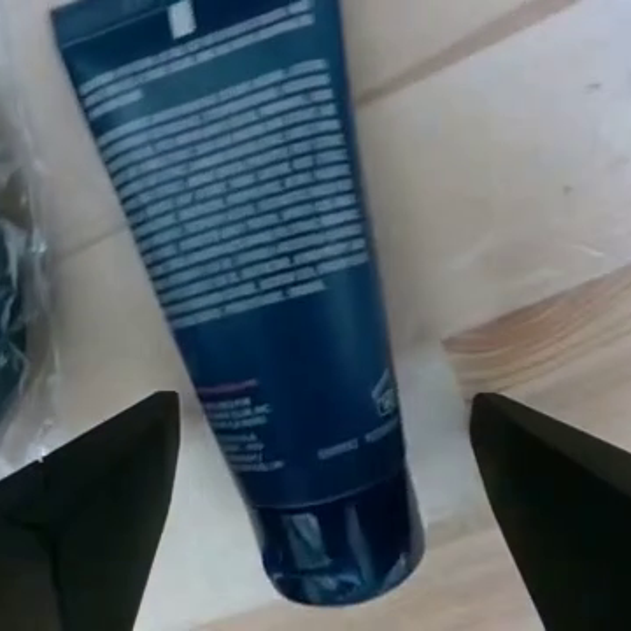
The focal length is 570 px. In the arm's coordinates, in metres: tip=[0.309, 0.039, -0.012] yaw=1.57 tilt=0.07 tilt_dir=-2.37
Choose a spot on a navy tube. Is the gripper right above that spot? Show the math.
Navy tube: at (237, 279)
Spot straight below the gripper: (328, 416)
Offset right in the picture ≈ -0.015 m
Offset up in the picture ≈ 0.030 m
Picture right, in the arm's axes = (cos(yaw), sin(yaw)) = (cos(1.57), sin(1.57)) = (0.001, 1.000)
Picture up, in the arm's axes = (-sin(yaw), cos(yaw)) = (-1.000, 0.001)
Move = offset right × picture right + offset up × picture up = -0.015 × (0.001, 1.000) + 0.030 × (-1.000, 0.001) = (-0.030, -0.015) m
New position = tip + move = (0.309, 0.039) + (-0.030, -0.015) = (0.279, 0.024) m
Length of the move = √((-0.030)² + (-0.015)²) = 0.034 m
Lined up (within 0.02 m)? 0.034 ≥ 0.02, so no
